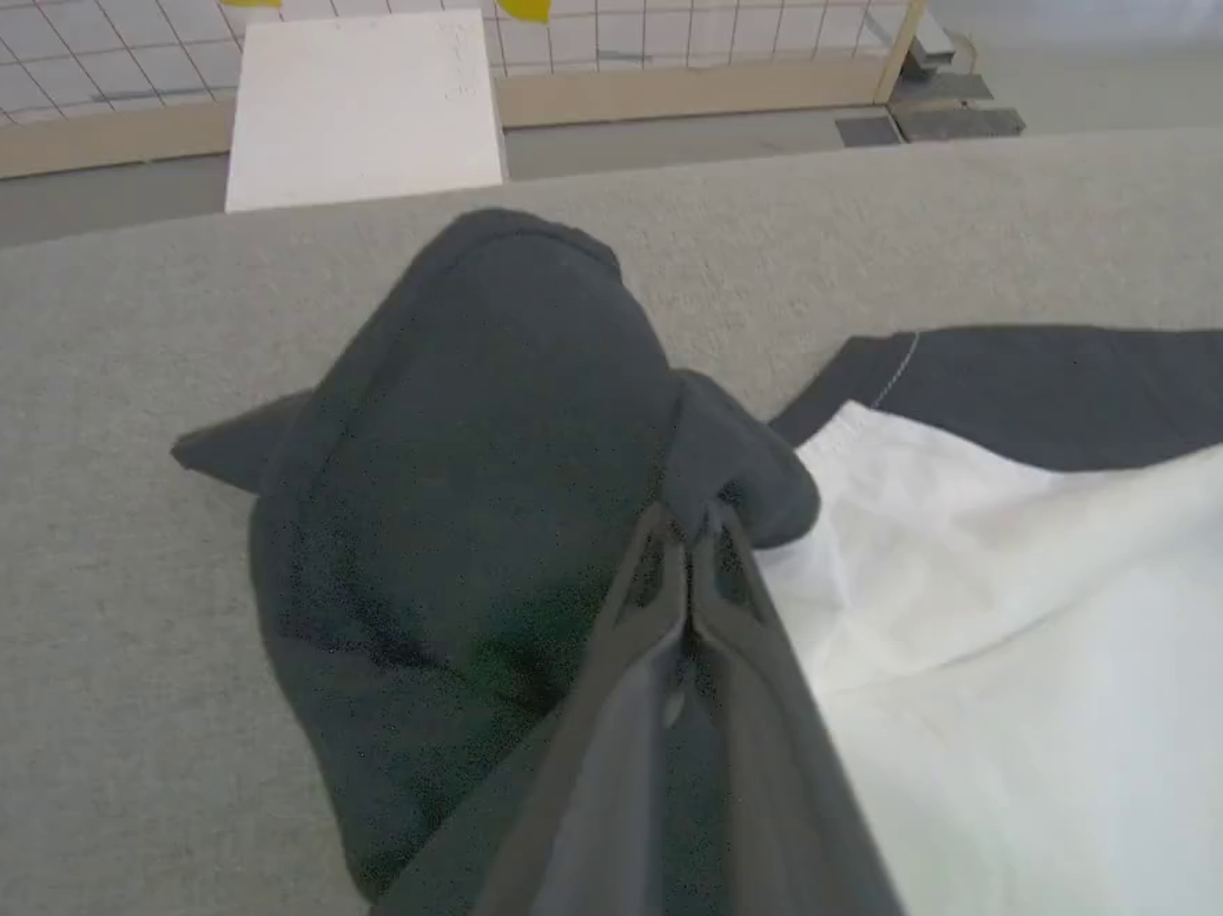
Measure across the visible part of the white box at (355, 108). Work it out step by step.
True size ~ 22.5 cm
Edges: (234, 119), (494, 96)
Apparent size = sqrt((494 - 234)**2 + (119 - 96)**2) = 261 px
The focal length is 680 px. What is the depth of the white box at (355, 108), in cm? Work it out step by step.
Distance from the camera = focal length * true size / apparent size = 680 * 22.5 / 261 = 58.6 cm
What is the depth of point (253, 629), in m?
0.191
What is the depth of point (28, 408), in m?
0.223
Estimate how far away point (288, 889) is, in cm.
16.5
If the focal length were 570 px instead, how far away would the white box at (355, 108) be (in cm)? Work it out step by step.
Distance from the camera = focal length * true size / apparent size = 570 * 22.5 / 261 = 49.1 cm
